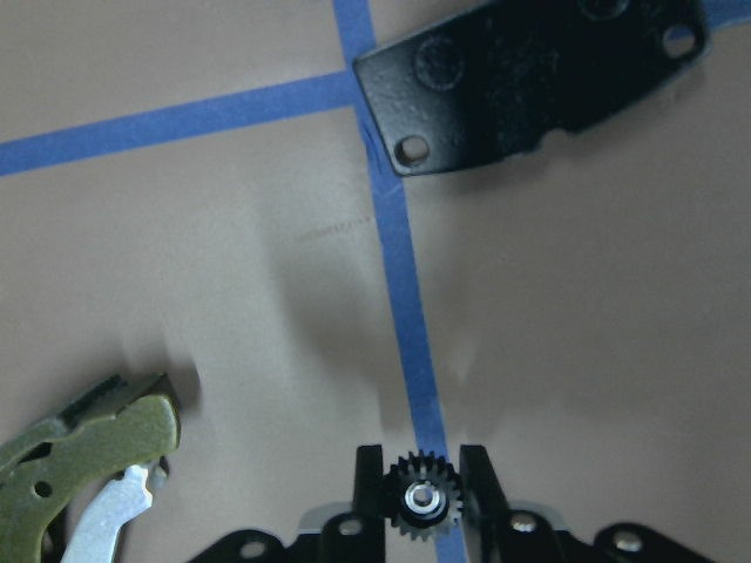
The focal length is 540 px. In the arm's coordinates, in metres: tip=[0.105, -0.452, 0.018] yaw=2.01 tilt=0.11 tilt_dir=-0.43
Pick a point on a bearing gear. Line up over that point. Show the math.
Bearing gear: pixel (424, 483)
Where the gripper would land: (420, 478)
Gap right in the image ≈ 0.001 m
Gap up in the image ≈ 0.005 m
Image right, in the arm's axes = (cos(yaw), sin(yaw)) = (cos(2.01), sin(2.01)) = (-0.425, 0.905)
Image up, in the arm's axes = (-sin(yaw), cos(yaw)) = (-0.905, -0.425)
Move = gap right × image right + gap up × image up = 0.001 × (-0.425, 0.905) + 0.005 × (-0.905, -0.425) = (-0.005, -0.001) m
Goal = tip + move = (0.105, -0.452) + (-0.005, -0.001) = (0.100, -0.453) m
Distance to move = √((-0.005)² + (-0.001)²) = 0.005 m
Lined up before the move (within 0.02 m)? 0.005 < 0.02, so yes
